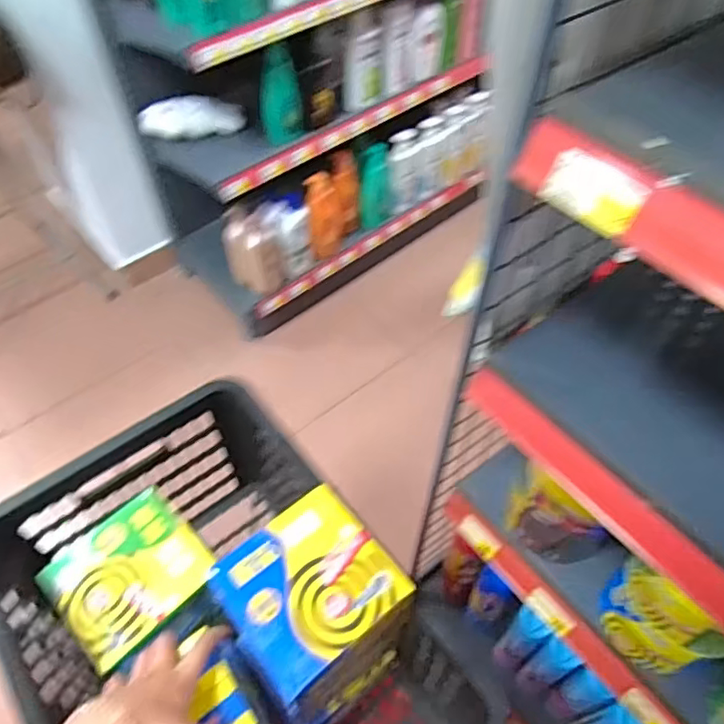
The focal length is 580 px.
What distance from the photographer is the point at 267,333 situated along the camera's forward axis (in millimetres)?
1662

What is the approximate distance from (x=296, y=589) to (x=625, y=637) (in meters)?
0.426

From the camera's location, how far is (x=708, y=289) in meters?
0.338

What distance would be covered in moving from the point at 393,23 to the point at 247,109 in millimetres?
414

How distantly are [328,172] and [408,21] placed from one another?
411 mm

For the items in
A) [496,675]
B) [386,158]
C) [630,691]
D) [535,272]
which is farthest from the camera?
[386,158]

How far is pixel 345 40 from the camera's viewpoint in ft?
4.605

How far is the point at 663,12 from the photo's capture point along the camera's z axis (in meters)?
0.425

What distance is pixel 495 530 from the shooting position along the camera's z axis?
2.624 feet

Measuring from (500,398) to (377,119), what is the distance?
1.156 m

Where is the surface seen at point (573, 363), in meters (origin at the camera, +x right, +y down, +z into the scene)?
(0.245, 0.001, 0.676)

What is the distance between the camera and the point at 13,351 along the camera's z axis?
1.653 meters

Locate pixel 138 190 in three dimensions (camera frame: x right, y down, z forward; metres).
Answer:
(-0.666, -0.511, 1.730)

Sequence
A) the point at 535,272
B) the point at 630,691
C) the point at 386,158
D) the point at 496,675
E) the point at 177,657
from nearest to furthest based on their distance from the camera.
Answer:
the point at 177,657 < the point at 535,272 < the point at 630,691 < the point at 496,675 < the point at 386,158

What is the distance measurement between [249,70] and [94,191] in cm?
62.6

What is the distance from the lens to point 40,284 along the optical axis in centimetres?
178.7

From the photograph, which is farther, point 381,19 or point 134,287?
point 134,287

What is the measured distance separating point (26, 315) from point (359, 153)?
1098 millimetres

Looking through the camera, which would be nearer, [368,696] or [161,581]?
[161,581]

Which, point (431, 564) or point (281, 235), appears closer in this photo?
point (431, 564)

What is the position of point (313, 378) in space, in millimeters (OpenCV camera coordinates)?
(-144, 49, 1723)

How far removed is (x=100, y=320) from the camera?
67.82 inches

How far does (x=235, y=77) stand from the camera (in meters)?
1.392
